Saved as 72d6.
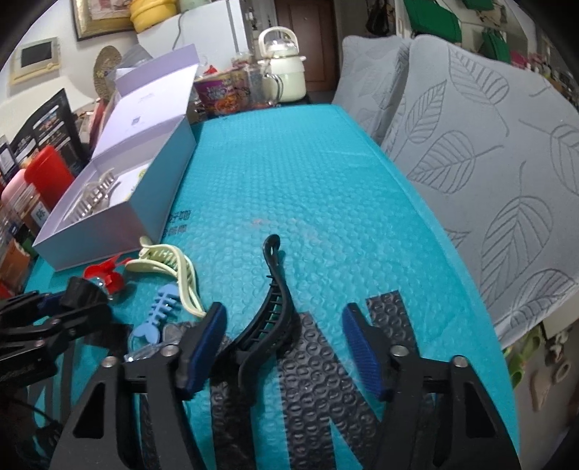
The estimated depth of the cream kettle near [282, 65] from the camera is 0.351 metres.
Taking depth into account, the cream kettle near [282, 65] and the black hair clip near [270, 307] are 0.469 metres apart.
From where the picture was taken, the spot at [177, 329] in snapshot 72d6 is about 0.132 metres away.
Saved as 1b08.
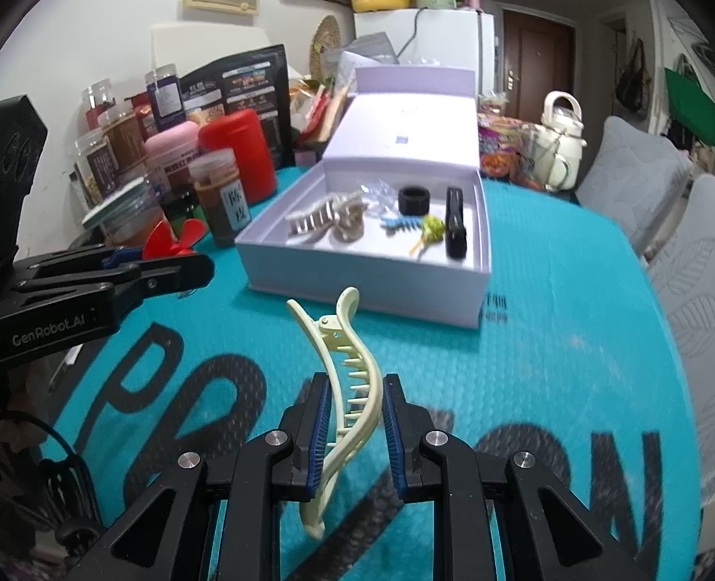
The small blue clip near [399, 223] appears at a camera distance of 0.336 metres.
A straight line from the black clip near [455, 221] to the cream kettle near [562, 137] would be 0.331 metres long.
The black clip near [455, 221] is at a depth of 0.305 metres.
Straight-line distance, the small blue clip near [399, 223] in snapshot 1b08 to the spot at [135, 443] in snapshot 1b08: 0.352 metres.
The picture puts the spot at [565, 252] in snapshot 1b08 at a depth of 0.291 metres.
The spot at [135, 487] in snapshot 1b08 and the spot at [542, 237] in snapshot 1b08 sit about 0.490 metres from each other.
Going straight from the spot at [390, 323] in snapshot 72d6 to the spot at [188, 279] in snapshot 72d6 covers 0.139 metres.
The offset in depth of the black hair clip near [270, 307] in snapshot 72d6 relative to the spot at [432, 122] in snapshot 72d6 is -0.123 metres.
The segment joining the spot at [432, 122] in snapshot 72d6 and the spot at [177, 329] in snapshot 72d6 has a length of 0.411 metres.
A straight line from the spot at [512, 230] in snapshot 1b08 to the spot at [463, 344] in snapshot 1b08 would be 0.195 metres long.
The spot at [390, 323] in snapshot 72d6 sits 0.122 metres from the camera.
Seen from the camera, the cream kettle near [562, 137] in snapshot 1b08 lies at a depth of 0.370 metres.
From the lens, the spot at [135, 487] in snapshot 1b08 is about 0.133 metres away.
